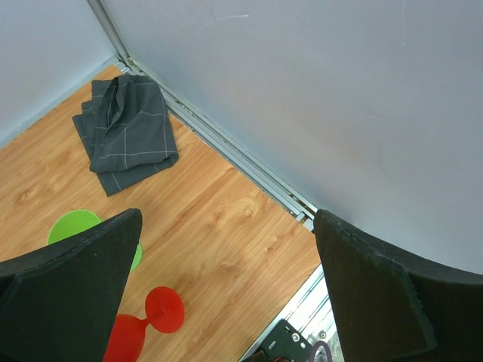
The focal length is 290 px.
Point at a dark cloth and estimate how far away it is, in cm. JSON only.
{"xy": [123, 126], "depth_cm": 63.2}
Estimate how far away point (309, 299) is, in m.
0.521
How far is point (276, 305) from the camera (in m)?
0.521
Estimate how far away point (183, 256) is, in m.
0.566
